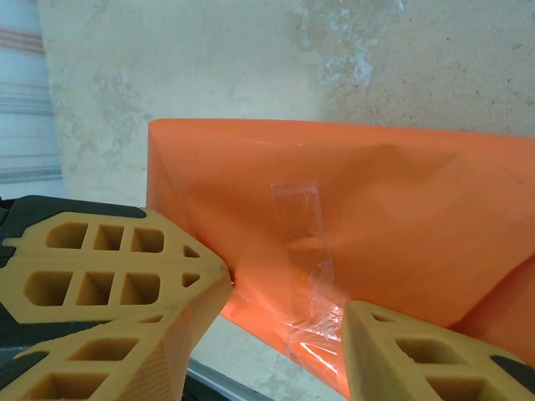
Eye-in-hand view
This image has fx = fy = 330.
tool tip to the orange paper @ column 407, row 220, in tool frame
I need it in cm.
right 3.1 cm / up 3.5 cm / back 0.2 cm
